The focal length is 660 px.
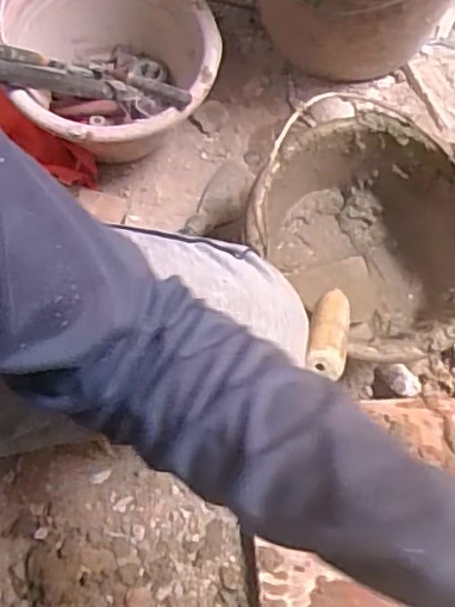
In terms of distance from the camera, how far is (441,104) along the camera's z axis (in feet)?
3.076

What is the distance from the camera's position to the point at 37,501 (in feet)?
2.317

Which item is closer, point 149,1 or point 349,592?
point 349,592

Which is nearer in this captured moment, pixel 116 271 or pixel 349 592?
pixel 116 271

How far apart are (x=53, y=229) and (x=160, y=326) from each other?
3.03 inches

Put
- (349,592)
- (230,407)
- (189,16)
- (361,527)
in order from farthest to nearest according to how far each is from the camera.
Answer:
(189,16)
(349,592)
(230,407)
(361,527)

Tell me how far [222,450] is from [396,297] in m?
0.500

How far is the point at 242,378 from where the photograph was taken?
308 mm

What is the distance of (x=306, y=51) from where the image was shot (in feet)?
2.893

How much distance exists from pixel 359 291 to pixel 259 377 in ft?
1.533

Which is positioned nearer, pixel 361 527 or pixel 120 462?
pixel 361 527

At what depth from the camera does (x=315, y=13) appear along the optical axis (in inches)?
30.72

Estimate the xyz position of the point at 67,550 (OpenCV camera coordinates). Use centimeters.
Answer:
(-16.4, 25.0, 69.3)

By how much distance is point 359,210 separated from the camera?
793 millimetres

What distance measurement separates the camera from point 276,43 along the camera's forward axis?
92.7 cm

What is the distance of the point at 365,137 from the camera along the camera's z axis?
722 millimetres

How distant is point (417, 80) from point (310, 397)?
767mm

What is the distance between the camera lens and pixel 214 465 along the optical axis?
1.010ft

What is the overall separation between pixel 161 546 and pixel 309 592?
0.491 feet

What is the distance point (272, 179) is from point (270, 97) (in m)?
0.287

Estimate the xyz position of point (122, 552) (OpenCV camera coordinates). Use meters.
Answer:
(-0.109, 0.252, 0.698)

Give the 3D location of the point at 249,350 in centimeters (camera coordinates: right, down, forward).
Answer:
(1.0, 2.2, 32.3)

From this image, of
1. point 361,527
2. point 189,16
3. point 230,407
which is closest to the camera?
point 361,527
